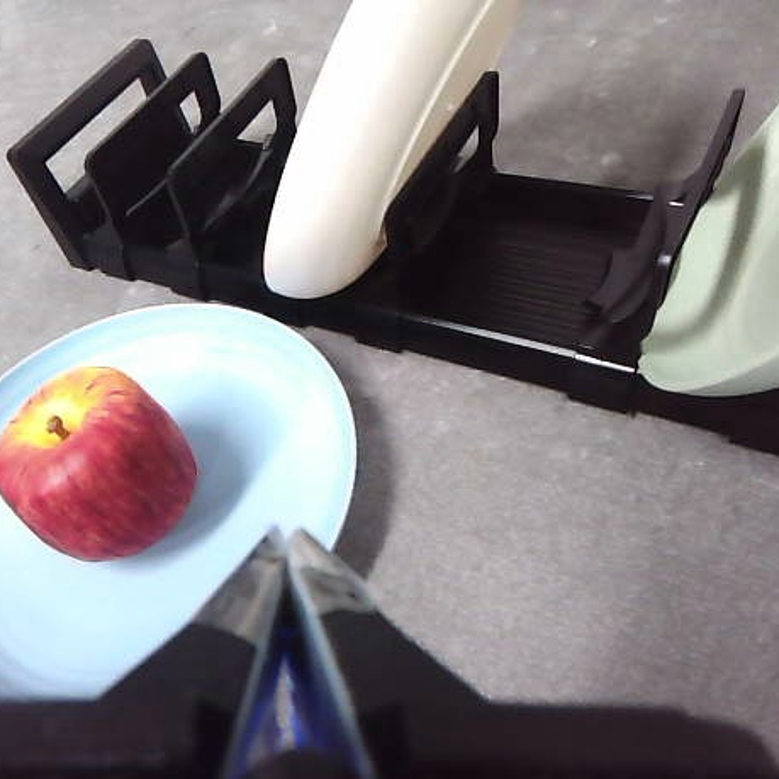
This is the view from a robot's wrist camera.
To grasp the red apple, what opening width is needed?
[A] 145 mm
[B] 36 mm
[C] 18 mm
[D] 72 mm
D
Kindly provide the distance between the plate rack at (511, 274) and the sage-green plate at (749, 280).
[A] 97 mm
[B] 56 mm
A
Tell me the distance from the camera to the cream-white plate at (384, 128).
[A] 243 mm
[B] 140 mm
A
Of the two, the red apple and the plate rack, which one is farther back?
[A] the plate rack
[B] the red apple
A
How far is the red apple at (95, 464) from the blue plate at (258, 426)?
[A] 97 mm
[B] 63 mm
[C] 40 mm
A
